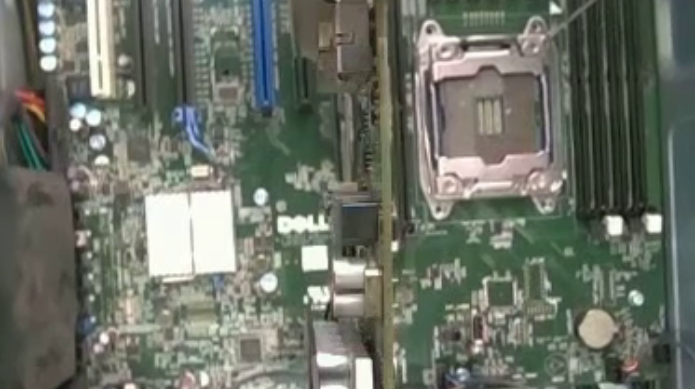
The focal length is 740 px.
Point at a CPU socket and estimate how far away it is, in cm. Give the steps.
Location: (485, 95)
Edges: (484, 38), (493, 196)
Apparent size = √((493 - 484)² + (196 - 38)²) = 158 px
Physical size ≈ 8.2 cm
Distance from the camera = focal length × physical size / apparent size = 740 × 8.2 / 158 = 38.4 cm
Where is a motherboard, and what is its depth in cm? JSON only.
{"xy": [207, 146], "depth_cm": 37.9}
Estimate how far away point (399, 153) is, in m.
0.38
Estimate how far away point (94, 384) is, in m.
0.38
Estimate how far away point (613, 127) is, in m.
0.38
